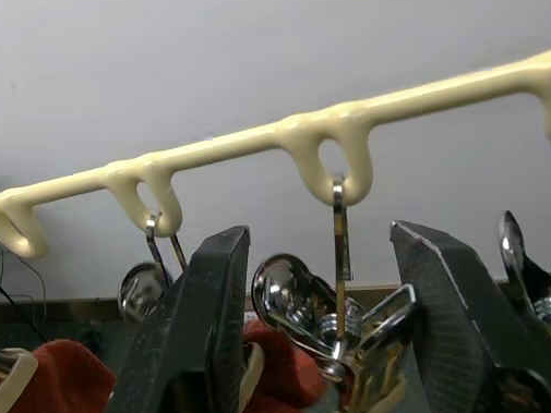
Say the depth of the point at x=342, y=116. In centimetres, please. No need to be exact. The camera is 9 cm from the point at x=342, y=116.
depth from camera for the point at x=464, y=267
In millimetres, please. The depth is 74 mm.
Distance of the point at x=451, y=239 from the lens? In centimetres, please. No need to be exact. It's roughly 8 cm from the lens.
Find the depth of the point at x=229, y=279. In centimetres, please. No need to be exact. Estimated at 8 cm.
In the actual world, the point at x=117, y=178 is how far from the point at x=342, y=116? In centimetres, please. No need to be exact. Best guess: 6 cm.
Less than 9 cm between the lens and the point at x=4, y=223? No
